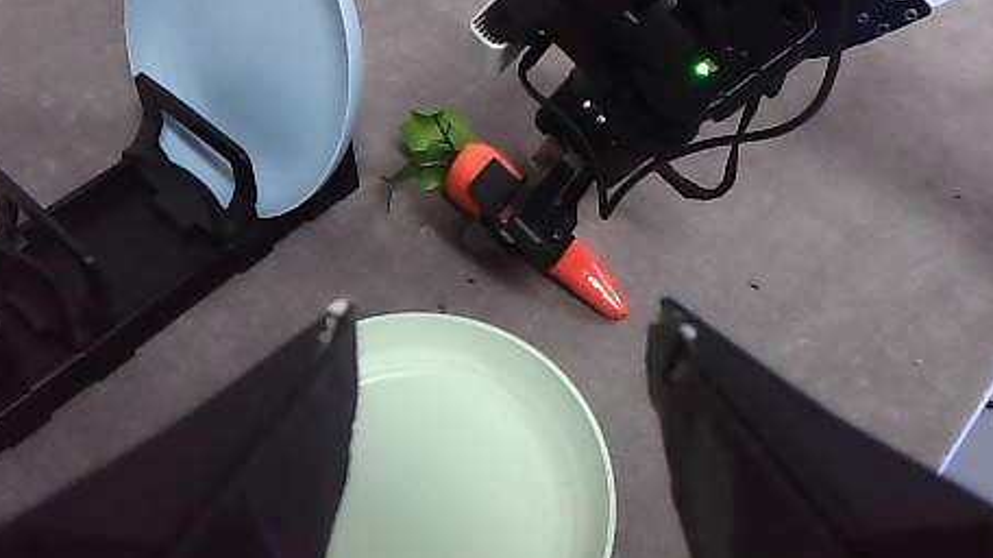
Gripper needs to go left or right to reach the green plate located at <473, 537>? Left, as far as I can tell.
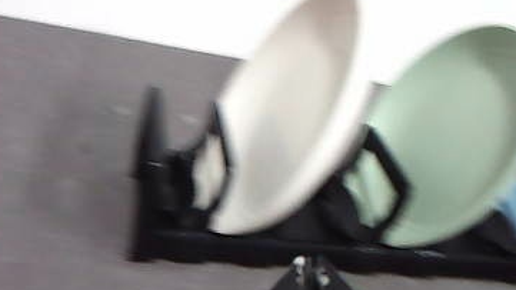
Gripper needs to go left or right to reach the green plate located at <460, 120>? Right, as far as I can tell.
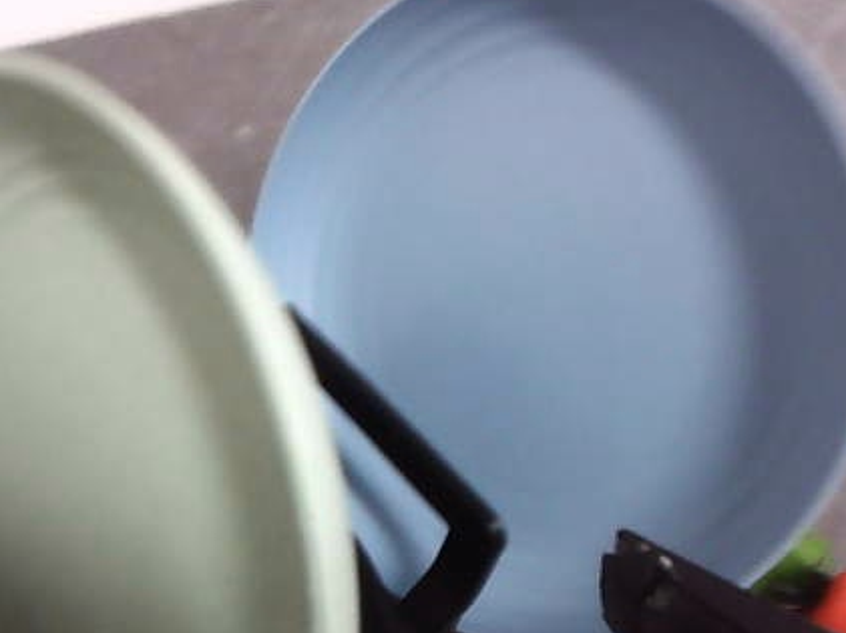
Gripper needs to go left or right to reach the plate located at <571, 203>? Right, as far as I can tell.
